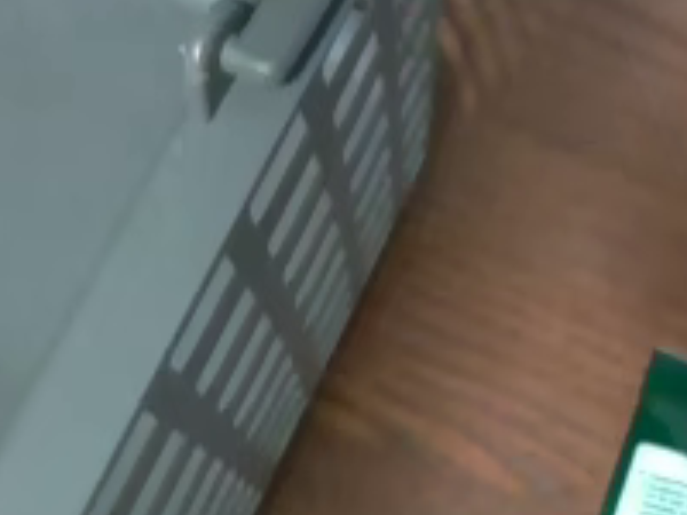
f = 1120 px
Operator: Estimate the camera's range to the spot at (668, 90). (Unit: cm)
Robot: 48.0
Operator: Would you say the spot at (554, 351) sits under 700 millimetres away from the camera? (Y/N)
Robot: Y
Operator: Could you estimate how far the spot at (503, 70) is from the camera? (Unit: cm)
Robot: 49.5
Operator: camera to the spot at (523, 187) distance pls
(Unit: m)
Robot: 0.475
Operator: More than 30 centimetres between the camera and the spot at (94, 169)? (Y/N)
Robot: Y
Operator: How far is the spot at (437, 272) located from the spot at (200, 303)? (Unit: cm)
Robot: 26.6
